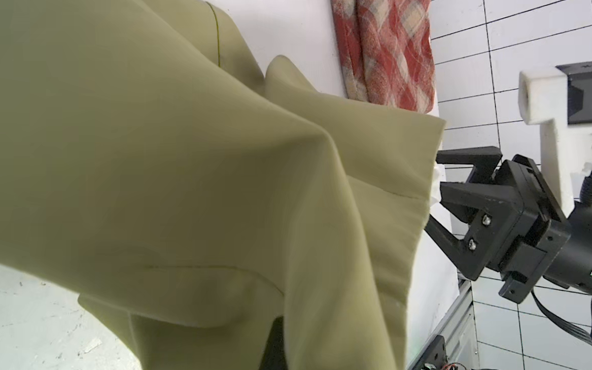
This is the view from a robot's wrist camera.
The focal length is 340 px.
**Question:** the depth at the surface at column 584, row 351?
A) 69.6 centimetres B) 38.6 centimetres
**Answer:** A

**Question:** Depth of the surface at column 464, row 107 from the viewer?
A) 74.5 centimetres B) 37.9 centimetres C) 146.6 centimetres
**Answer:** A

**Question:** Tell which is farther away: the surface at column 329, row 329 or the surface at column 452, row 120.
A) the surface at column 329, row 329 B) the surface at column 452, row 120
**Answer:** B

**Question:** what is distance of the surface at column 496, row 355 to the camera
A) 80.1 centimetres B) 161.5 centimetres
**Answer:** A

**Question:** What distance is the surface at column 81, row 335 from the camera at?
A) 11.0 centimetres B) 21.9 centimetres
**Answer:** B

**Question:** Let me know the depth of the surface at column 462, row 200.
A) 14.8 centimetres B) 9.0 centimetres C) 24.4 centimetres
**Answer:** C

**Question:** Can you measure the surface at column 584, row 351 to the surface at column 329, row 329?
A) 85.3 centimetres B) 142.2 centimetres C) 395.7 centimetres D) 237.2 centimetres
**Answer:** A

